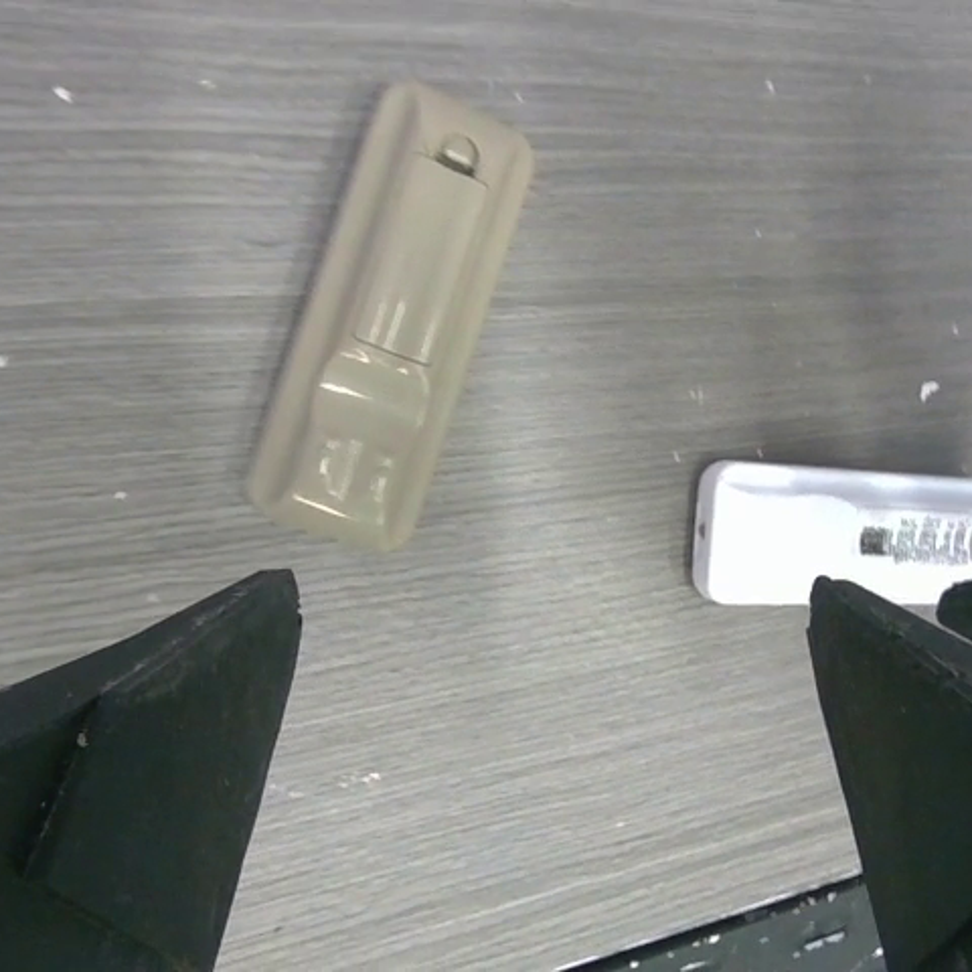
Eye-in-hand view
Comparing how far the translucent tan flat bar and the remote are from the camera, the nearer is the translucent tan flat bar.
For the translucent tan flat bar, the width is 5 centimeters.
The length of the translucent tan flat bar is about 13 centimeters.
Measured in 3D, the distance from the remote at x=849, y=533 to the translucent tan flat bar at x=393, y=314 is 17 centimeters.
